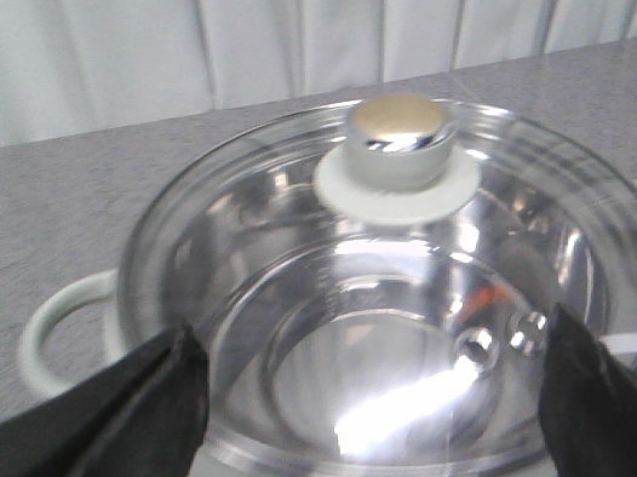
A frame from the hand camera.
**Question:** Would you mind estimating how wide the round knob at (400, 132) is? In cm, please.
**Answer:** 4.1

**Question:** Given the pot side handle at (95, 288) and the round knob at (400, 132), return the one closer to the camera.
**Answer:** round knob

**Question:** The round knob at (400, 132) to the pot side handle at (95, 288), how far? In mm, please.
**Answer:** 152

